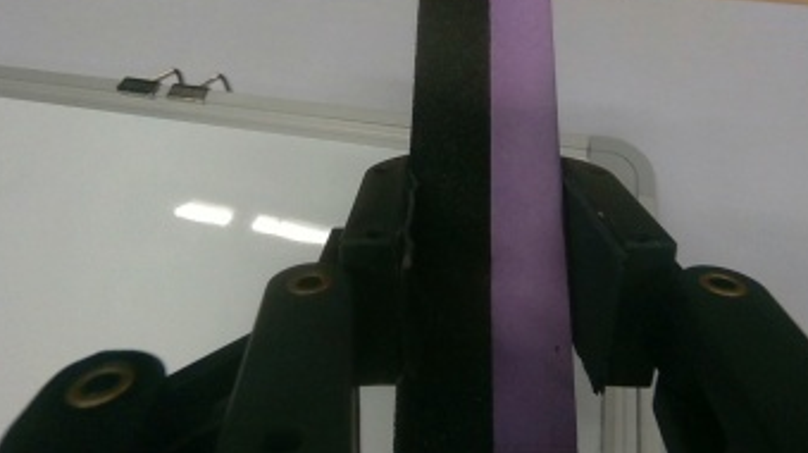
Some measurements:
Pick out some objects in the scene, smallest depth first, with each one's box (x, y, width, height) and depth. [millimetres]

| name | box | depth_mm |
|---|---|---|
| black metal clip | [167, 74, 64, 29] | 233 |
| black metal clip | [117, 69, 69, 29] | 237 |

